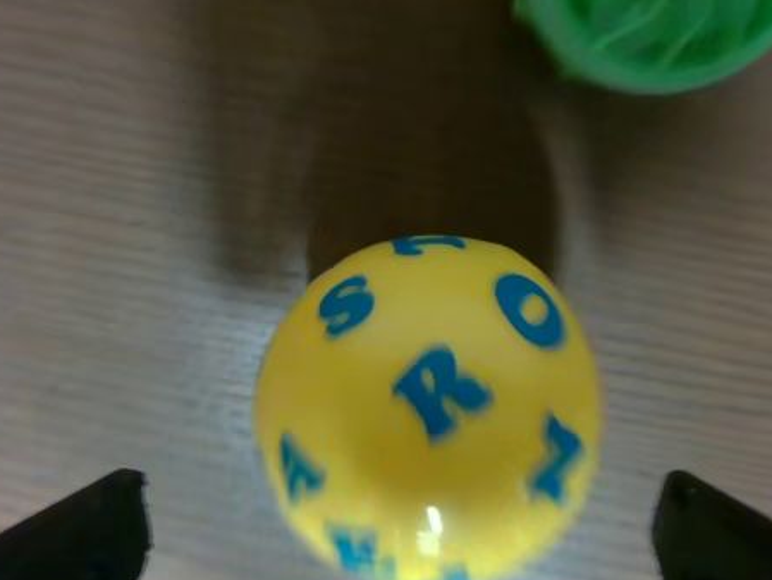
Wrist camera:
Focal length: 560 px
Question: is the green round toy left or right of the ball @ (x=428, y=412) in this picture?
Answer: right

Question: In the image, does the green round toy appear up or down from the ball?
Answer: up

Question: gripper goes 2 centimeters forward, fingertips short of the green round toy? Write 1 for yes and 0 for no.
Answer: 1

